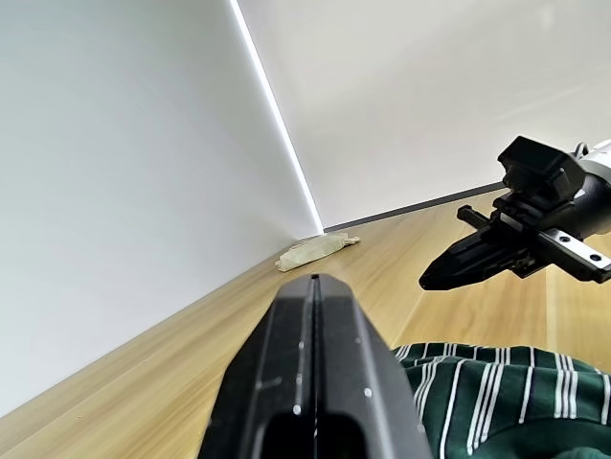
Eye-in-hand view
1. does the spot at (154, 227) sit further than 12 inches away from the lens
Yes.
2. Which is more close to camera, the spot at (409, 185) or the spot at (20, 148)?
The spot at (20, 148).
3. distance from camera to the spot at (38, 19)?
About 23.9 inches.
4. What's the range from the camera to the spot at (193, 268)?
About 30.0 inches.
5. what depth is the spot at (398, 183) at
About 36.0 inches.
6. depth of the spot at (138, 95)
About 28.9 inches.
